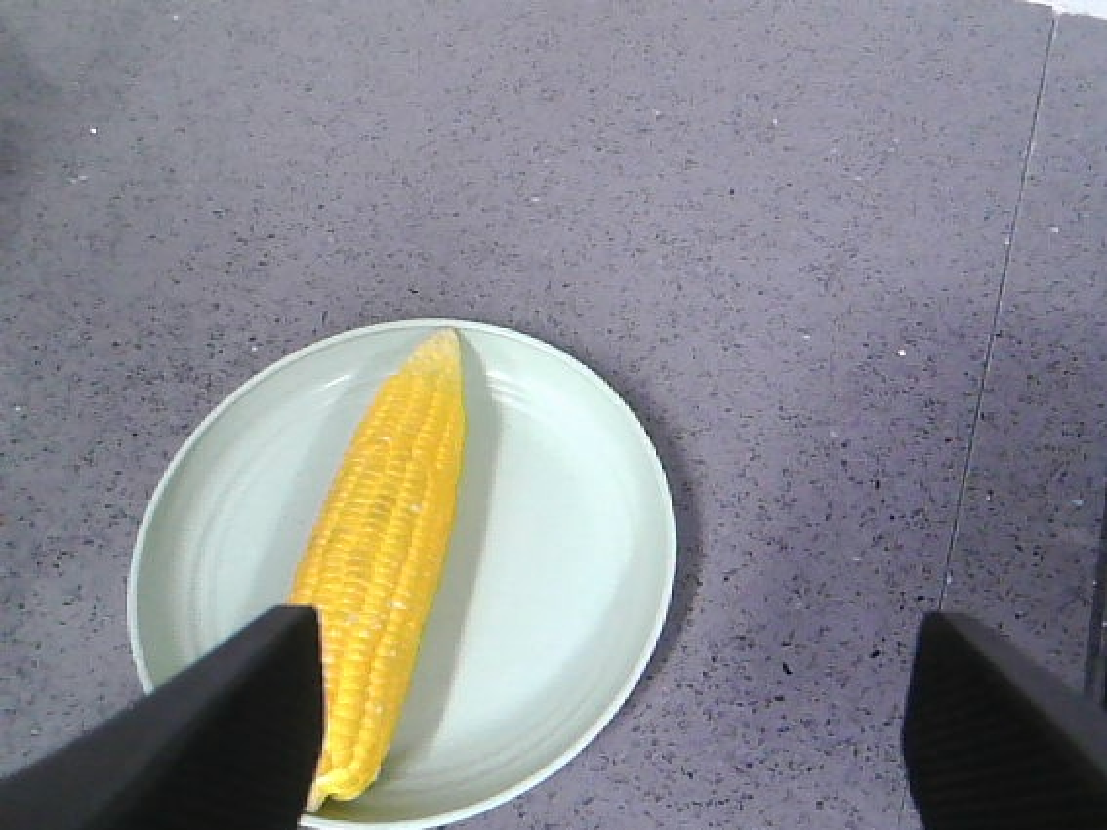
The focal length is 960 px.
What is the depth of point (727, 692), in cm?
35.2
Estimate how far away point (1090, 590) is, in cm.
37.1
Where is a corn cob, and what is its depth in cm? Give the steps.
Position in the image: (371, 567)
Edge pixels: (307, 548), (436, 585)
Size in the image = sqrt((436 - 307)**2 + (585 - 548)**2) = 134 px
Actual size ~ 4.5 cm
Distance = focal length * actual size / size in the image = 960 * 4.5 / 134 = 32.2 cm
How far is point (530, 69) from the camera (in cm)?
51.2
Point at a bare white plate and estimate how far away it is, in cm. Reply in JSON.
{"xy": [549, 614], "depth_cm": 36.0}
